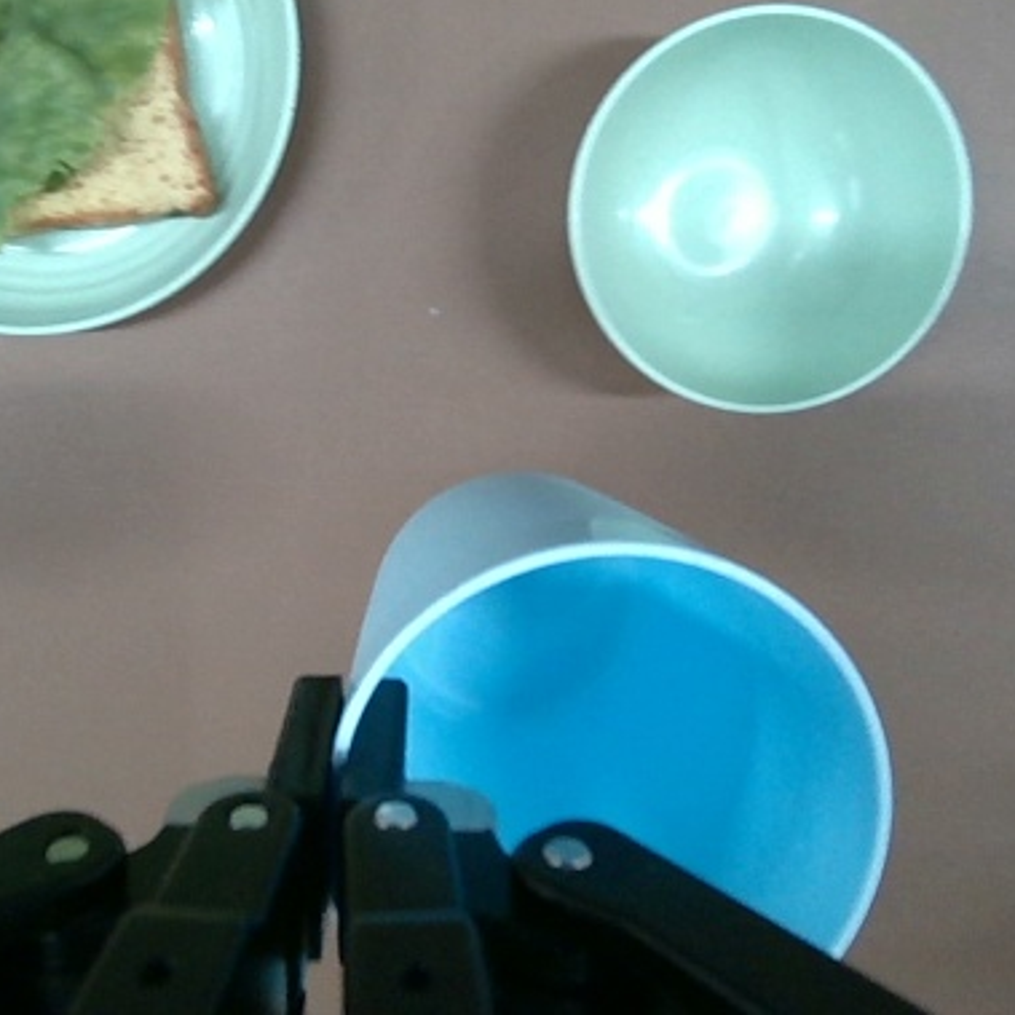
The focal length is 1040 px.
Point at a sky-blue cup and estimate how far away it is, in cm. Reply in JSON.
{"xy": [609, 673], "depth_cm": 21.4}
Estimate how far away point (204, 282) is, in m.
0.40
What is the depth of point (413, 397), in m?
0.41
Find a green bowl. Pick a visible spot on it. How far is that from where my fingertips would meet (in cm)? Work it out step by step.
Where the fingertips would meet: pixel (347, 776), depth: about 16.4 cm
Green bowl: pixel (769, 178), depth: about 38.7 cm
Forward = object depth - fingertip depth = 38.7 - 16.4 = 22.3 cm
Right of the fingertips: about 14.4 cm
Down from the fingertips: about -13.9 cm
Distance = sqrt(forward^2 + right^2 + down^2) = sqrt(22.3^2 + 14.4^2 + (-13.9)^2) = 30.0 cm
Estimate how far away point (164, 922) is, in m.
0.09
